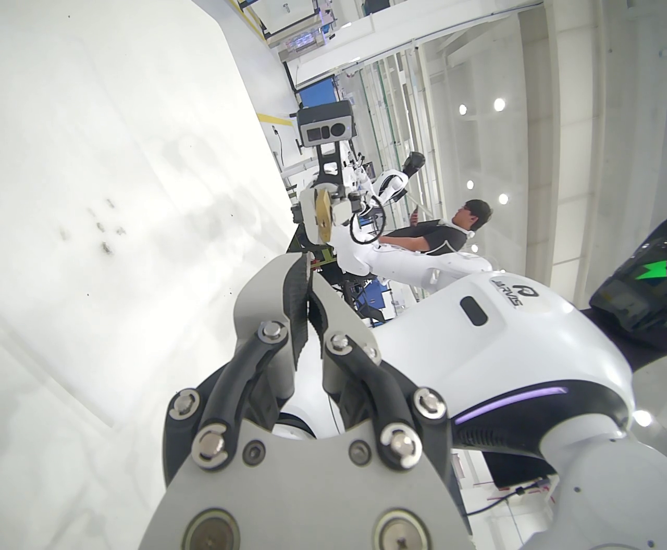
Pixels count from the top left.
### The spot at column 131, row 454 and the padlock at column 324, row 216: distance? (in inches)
9.9

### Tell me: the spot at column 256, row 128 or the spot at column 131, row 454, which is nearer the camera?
spot at column 131, row 454

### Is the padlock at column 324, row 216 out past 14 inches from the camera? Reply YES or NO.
NO.

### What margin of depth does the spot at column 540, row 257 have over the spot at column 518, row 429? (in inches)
150.7

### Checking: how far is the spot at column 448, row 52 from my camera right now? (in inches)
169.2

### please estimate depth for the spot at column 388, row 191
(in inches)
103.3

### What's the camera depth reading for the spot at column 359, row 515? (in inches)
1.9

